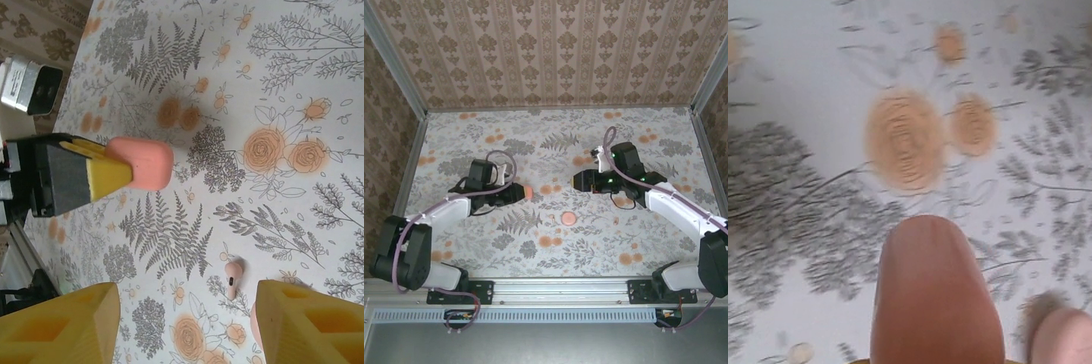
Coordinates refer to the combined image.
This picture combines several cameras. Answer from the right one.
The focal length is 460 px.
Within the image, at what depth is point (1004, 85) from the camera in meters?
0.235

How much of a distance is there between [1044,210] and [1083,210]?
41 mm

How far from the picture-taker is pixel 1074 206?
10.57 inches

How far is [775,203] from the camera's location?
15.4 cm

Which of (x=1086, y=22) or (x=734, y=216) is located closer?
(x=734, y=216)

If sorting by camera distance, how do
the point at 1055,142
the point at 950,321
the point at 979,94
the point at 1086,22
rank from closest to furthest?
1. the point at 950,321
2. the point at 979,94
3. the point at 1055,142
4. the point at 1086,22

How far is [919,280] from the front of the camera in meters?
0.071

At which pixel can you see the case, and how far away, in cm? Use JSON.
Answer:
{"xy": [936, 346], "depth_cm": 6.3}

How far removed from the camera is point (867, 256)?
17.4cm

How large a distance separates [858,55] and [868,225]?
0.215 ft

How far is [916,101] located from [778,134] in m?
0.064

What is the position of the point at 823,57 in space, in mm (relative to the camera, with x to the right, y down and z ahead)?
(-31, -45, 171)

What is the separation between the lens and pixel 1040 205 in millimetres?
247

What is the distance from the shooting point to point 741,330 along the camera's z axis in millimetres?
142

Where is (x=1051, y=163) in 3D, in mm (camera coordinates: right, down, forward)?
(80, -10, 257)

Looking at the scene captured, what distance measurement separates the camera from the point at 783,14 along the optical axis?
0.162 m

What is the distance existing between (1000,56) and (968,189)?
0.073 meters

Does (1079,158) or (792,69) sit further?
(1079,158)
